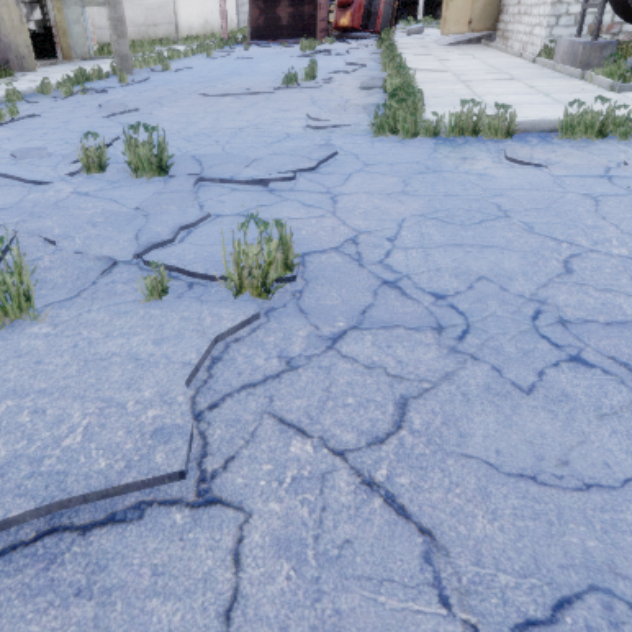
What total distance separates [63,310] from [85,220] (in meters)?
1.42

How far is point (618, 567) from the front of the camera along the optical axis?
62.0 inches

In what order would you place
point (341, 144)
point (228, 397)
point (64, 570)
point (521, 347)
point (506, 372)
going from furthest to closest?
point (341, 144) > point (521, 347) > point (506, 372) > point (228, 397) > point (64, 570)

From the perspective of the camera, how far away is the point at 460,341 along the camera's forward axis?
2541 millimetres

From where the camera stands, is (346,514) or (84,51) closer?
(346,514)

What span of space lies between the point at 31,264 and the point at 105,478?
2.12 meters

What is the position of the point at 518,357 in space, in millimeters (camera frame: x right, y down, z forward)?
(861, 178, 2434)

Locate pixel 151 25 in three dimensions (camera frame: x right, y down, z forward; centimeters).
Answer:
(-1122, -1973, 3368)

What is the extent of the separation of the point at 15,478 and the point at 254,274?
1.59 m

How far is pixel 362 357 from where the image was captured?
2.41m

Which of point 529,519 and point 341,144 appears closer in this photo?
point 529,519

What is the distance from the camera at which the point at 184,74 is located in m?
14.9

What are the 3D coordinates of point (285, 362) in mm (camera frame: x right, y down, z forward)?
(-149, 208, 2368)

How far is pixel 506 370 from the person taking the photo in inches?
92.5

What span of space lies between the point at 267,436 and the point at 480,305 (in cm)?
143

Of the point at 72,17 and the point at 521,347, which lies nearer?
the point at 521,347

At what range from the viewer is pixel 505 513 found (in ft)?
5.62

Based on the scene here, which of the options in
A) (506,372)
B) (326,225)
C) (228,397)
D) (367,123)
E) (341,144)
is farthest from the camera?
(367,123)

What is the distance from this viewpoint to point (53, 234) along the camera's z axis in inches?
142

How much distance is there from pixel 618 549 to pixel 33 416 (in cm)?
196

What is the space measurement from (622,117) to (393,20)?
27.0 metres

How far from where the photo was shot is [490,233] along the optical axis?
12.2 ft

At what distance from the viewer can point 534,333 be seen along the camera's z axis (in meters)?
2.61
